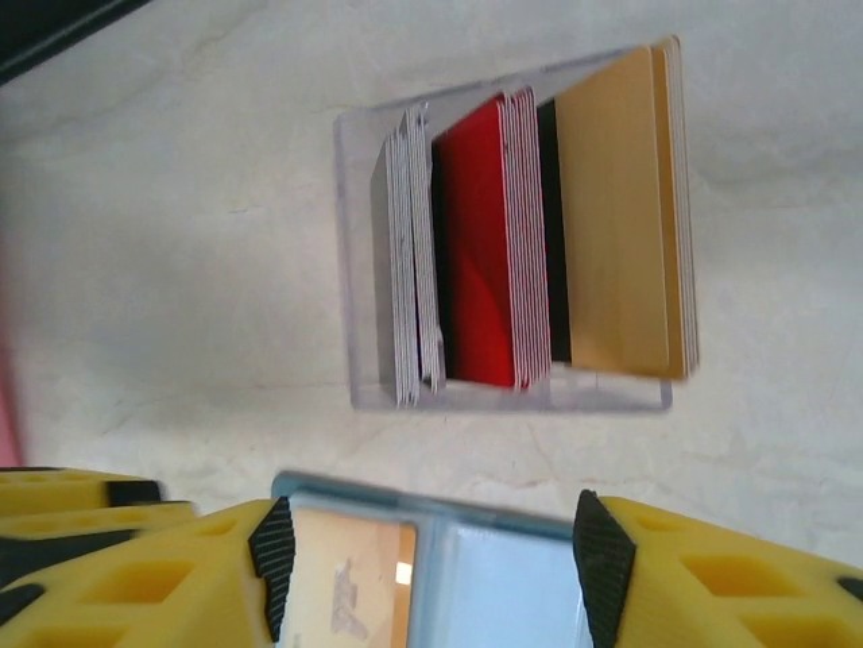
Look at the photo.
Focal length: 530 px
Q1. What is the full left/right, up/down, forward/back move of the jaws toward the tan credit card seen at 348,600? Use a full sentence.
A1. To bring the fingertips to the tan credit card seen at 348,600, the gripper must move 35 millimetres left, 131 millimetres down and 82 millimetres forward.

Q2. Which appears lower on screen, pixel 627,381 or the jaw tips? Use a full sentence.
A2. In the photo, the jaw tips appear lower than pixel 627,381.

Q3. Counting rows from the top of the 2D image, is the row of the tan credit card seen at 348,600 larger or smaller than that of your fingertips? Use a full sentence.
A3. The row number is larger for the tan credit card seen at 348,600.

